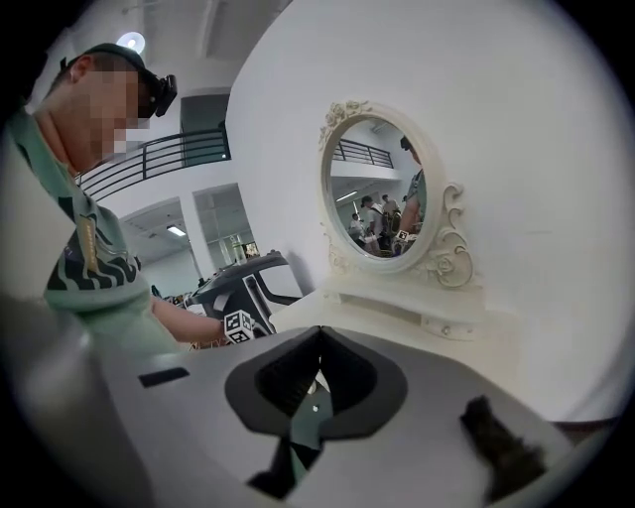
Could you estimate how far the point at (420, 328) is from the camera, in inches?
Around 16.0 inches

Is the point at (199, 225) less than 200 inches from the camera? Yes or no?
Yes

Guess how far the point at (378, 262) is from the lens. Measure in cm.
Around 61.0 centimeters

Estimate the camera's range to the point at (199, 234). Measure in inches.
Around 77.9 inches

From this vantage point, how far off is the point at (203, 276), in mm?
Around 1950 millimeters

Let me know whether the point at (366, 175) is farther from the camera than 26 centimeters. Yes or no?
Yes

